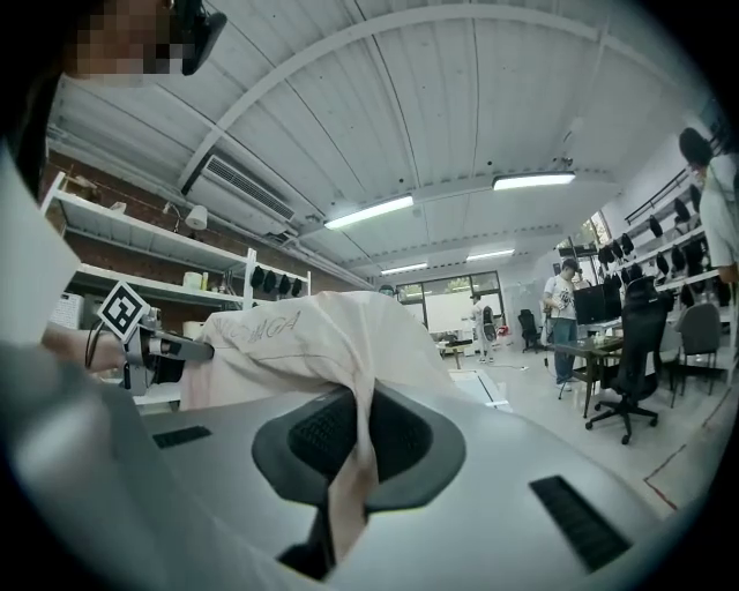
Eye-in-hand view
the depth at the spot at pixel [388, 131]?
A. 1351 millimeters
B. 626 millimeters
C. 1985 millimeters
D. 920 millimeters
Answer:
A.
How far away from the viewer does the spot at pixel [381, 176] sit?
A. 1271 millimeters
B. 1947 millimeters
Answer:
B.
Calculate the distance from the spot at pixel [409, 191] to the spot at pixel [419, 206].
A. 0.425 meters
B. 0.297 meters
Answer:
A.
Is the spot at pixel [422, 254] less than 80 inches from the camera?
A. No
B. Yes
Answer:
A.
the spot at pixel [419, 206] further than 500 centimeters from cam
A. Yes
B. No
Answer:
B.
